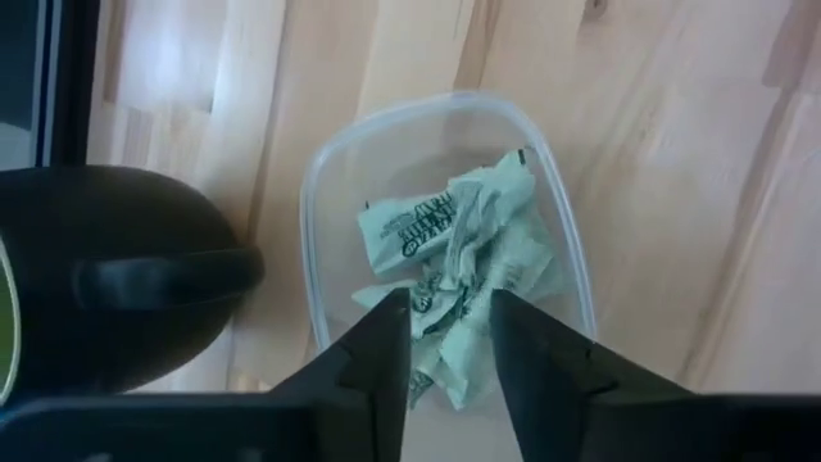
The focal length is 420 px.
If one person said the cup at (103, 281) is left of the topmost crumpled packet at (450, 289) and another said the topmost crumpled packet at (450, 289) is left of the cup at (103, 281), which claim would be right, the second claim or the first claim?

the first claim

Would the cup at (103, 281) be on the left or right hand side of a person looking over the camera's shoulder?

left

